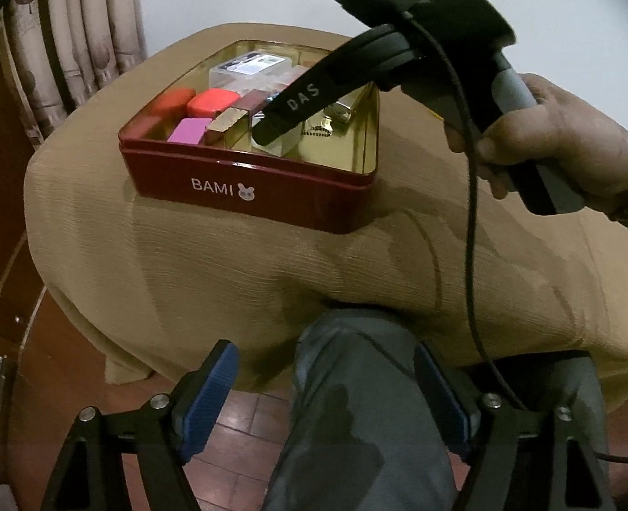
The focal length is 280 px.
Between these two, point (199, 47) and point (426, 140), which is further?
point (199, 47)

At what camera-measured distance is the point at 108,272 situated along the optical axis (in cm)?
21.4

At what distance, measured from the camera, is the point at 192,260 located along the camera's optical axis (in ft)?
0.628

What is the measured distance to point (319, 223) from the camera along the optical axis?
0.179m

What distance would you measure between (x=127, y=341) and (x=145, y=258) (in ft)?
0.502

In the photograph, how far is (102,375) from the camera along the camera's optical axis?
1.839 feet

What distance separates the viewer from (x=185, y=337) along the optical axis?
0.827 feet

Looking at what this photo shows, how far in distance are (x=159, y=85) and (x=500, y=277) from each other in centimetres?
44.4

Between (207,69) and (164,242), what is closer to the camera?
(164,242)

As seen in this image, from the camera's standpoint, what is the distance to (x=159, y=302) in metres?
0.224

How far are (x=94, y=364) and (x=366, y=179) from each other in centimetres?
85.9

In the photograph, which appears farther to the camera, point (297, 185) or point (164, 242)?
point (164, 242)

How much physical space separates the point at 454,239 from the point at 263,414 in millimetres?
610

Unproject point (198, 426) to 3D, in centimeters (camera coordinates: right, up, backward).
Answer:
(-3.5, -5.0, -6.7)

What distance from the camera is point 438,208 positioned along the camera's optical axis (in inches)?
8.66

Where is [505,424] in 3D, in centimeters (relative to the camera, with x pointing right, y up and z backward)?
(5.3, -4.6, -5.3)

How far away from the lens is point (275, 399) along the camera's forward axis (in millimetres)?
619
